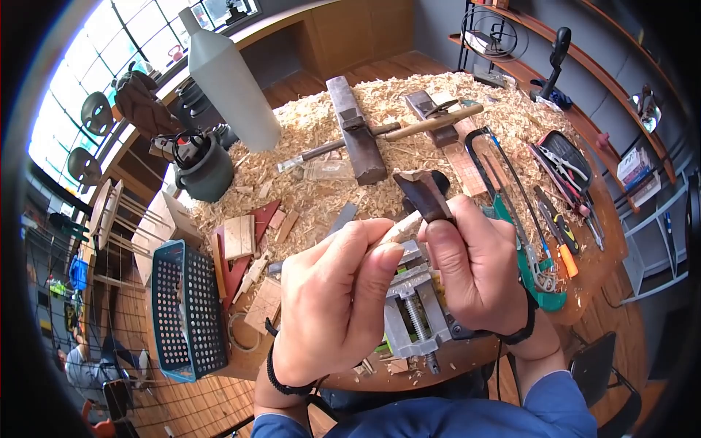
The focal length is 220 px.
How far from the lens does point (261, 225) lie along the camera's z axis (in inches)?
17.85

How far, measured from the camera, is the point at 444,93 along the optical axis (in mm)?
551

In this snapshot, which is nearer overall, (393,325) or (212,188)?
(393,325)

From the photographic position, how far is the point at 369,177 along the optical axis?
41.8 centimetres

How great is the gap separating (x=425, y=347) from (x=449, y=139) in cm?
41.4

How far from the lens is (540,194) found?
42.1 centimetres

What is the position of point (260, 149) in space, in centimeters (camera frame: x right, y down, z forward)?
(-26.8, -20.1, 51.9)

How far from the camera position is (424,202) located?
0.129 m

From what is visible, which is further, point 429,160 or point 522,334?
point 429,160

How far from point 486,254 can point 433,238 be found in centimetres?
3.7

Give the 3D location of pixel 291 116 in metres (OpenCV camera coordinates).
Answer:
(-0.199, -0.305, 0.550)

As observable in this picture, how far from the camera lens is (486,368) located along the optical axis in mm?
499

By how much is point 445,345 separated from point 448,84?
0.713 m

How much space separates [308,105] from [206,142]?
0.312m

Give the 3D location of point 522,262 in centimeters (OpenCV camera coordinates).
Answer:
(31.4, 7.3, 35.6)

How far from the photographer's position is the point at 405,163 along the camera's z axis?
1.493 ft

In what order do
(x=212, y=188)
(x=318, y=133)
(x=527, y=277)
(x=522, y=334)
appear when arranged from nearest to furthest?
(x=522, y=334)
(x=527, y=277)
(x=212, y=188)
(x=318, y=133)

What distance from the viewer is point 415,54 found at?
1.952 metres

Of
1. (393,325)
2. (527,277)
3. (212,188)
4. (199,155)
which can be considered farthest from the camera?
(212,188)

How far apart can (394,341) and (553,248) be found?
425mm

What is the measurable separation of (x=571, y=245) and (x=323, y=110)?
0.728m

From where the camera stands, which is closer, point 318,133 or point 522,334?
point 522,334

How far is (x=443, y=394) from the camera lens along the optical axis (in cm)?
32.2
